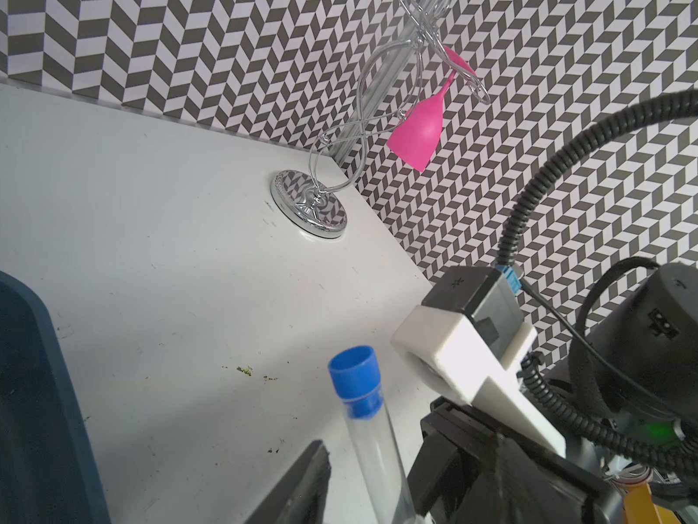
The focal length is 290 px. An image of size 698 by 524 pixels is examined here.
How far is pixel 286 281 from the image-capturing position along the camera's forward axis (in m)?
0.435

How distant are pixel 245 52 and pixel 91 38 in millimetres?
189

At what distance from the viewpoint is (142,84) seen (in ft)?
1.565

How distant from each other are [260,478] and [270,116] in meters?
0.588

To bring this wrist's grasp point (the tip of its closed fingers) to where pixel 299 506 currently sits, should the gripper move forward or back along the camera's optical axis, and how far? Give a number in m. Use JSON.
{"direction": "back", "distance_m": 0.024}

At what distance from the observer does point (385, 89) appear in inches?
29.92

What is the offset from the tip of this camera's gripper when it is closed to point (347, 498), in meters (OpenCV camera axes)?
(-0.016, 0.168, 0.196)

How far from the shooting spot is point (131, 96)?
1.570ft

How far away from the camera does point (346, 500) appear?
28.5cm

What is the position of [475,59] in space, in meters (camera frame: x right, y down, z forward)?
(0.278, -0.407, 0.615)

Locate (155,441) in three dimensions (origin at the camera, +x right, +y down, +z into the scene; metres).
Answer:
(-0.146, 0.131, 0.248)

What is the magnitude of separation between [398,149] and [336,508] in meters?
0.491

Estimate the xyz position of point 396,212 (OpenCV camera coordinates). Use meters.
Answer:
(0.139, -0.124, 0.793)

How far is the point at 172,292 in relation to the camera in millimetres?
334

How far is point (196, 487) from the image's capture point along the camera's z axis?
0.789 ft

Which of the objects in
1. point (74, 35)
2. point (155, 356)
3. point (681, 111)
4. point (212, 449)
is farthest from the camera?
point (74, 35)

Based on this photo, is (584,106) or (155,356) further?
(584,106)

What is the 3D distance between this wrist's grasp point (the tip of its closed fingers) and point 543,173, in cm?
11.5

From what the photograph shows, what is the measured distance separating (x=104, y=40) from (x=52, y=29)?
0.139 feet

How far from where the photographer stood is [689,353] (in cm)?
10.5

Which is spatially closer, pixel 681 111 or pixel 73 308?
pixel 681 111

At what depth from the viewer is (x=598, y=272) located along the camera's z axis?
21.05 inches

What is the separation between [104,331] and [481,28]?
2.533 feet

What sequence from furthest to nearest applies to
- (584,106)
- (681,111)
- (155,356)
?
(584,106), (155,356), (681,111)

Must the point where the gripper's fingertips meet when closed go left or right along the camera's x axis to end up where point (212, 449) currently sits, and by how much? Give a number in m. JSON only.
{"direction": "left", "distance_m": 0.128}

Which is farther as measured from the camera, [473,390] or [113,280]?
[113,280]

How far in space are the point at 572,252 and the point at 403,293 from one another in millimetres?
371
